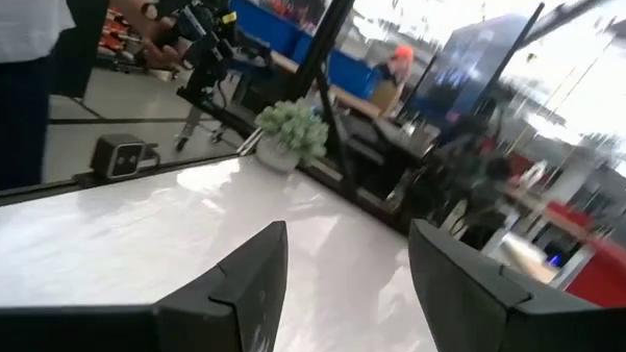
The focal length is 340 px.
(1) Does the spot at [298, 118] fall at a range of less than 100 cm from the camera? Return a boolean.
Solution: True
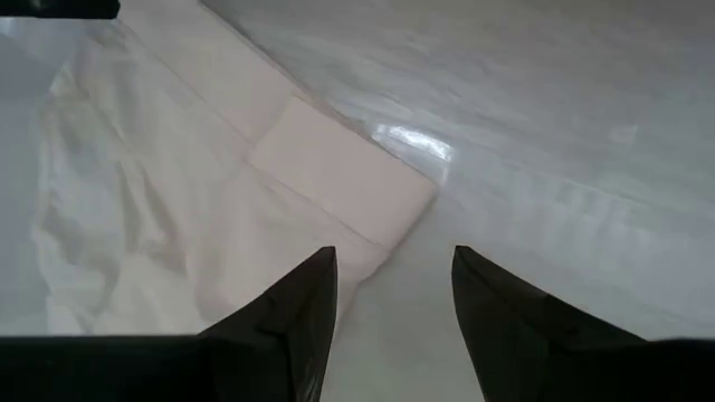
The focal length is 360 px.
(2) Does the spot at [326, 88] fall at a range of less than 40 cm from the camera? Return a boolean.
Solution: True
